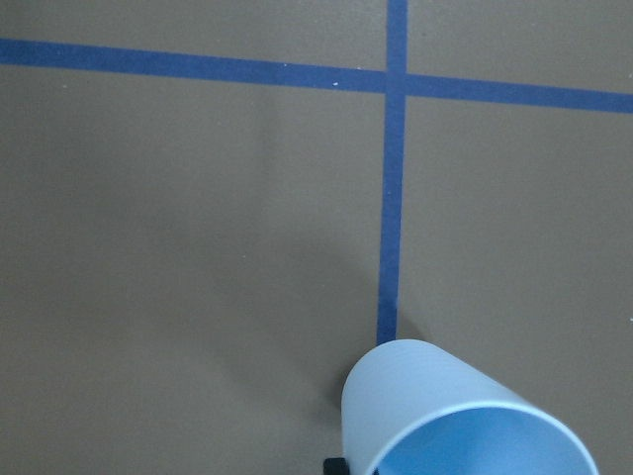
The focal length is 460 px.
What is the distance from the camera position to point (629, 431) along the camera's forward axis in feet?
0.83

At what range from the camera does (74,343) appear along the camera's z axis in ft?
0.64

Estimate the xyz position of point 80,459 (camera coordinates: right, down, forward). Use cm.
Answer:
(-10.2, 9.5, 19.7)

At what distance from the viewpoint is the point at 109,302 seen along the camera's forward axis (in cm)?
19.5

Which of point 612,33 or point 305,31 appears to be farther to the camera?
point 612,33

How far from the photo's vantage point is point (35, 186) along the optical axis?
18.6 cm

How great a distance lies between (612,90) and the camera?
23.6cm

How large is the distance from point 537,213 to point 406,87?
0.09 metres

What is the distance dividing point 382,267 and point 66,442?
0.519 feet

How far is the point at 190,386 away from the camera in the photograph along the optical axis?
0.20 meters

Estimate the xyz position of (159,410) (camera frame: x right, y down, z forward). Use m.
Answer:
(-0.069, 0.075, 0.202)

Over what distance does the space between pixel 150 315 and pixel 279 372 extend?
0.06 m

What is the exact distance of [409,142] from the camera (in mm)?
216

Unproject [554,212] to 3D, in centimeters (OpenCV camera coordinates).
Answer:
(12.1, -1.4, 23.4)

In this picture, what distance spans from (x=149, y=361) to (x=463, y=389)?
0.427ft

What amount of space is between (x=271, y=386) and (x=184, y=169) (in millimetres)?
105

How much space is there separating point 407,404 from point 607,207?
0.17 metres

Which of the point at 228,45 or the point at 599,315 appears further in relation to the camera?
the point at 599,315

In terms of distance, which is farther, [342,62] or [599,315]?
[599,315]

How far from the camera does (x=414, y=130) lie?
8.51 inches

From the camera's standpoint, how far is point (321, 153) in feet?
0.68
